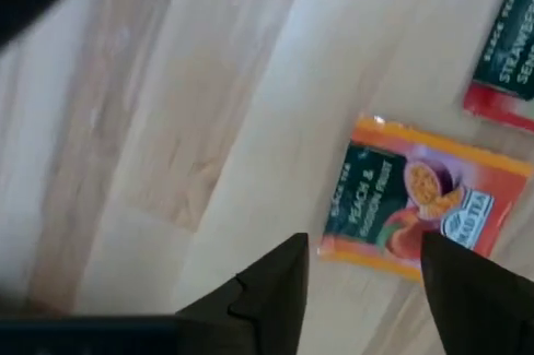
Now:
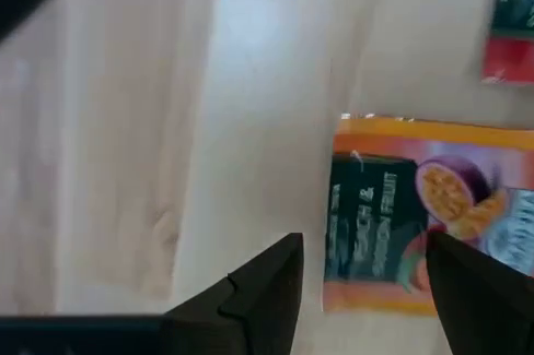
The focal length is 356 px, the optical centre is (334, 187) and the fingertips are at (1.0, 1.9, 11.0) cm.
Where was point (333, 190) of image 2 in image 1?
[344, 167]
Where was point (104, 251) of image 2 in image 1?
[153, 187]
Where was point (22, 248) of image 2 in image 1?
[85, 174]
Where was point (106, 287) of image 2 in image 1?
[146, 217]
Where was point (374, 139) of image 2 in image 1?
[381, 136]
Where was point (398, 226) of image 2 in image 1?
[385, 202]
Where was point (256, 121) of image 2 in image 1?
[298, 106]
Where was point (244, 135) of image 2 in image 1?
[286, 116]
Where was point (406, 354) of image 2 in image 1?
[370, 305]
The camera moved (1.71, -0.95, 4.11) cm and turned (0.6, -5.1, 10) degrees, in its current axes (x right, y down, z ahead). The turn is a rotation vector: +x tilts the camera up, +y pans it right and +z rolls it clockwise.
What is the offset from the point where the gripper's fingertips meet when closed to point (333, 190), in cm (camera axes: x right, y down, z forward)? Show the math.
Match in image 1: (344, 167)
Lens distortion: small
With the camera's turn undone = (344, 167) rotated by (-0.6, 5.1, -10) degrees = (372, 166)
Parallax in x = 372 - 333 = 39 px
Pixels from centre = 372 - 334 = 38 px
Depth = (focal length * move right - pixels from centre * move ahead) / parallax = (356 * 1.71 - 38 * 4.11) / 39 = (608.76 - 156.18) / 39 = 452.58 / 39 = 11.6 cm
Right of the camera = (x - centre x) * depth / focal length = (333 - 334) * 11.6 / 356 = 0.0 cm
Down from the camera = (y - centre y) * depth / focal length = (190 - 187) * 11.6 / 356 = 0.1 cm
Offset = (right, down, depth) - fingertips = (0.0, 0.1, 11.6) - (1.0, 1.9, 11.0) = (-1.0, -1.8, 0.6) cm
Would the fingertips close on that exact spot? maybe
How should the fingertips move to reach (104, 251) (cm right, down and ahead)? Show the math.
Match in image 1: (153, 187)
Lens distortion: small
With the camera's turn undone = (153, 187) rotated by (-0.6, 5.1, -10) degrees = (194, 218)
Parallax in x = 194 - 104 = 90 px
Pixels from centre = 194 - 334 = -140 px
Depth = (focal length * move right - pixels from centre * move ahead) / parallax = (356 * 1.71 - (-140) * 4.11) / 90 = (608.76 - (-575.4)) / 90 = 1184.16 / 90 = 13.2 cm
Right of the camera = (x - centre x) * depth / focal length = (104 - 334) * 13.2 / 356 = -8.5 cm
Down from the camera = (y - centre y) * depth / focal length = (251 - 187) * 13.2 / 356 = 2.4 cm
Offset = (right, down, depth) - fingertips = (-8.5, 2.4, 13.2) - (1.0, 1.9, 11.0) = (-9.5, 0.5, 2.2) cm
Would the fingertips close on that exact spot? no
